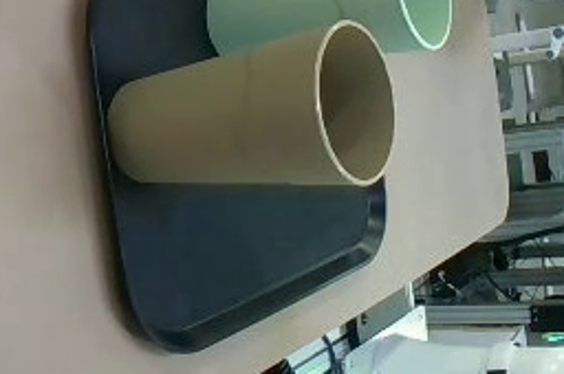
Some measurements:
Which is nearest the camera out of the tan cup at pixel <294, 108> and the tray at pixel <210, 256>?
Pretty sure it's the tan cup.

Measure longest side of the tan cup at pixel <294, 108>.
16.7 cm or so.

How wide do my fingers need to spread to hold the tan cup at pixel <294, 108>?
I'd estimate 7.1 cm.

